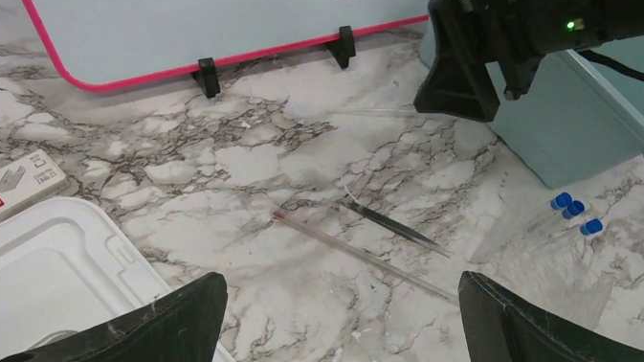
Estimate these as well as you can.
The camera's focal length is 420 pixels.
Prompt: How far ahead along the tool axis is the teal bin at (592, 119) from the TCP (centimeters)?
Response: 24.8 cm

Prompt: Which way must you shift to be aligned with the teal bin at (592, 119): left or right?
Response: right

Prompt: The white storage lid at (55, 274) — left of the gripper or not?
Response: yes

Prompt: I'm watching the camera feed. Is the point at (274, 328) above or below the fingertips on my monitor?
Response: below

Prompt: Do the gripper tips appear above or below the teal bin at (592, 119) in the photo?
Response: below

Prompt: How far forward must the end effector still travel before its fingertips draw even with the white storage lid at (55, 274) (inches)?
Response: 3.3 in

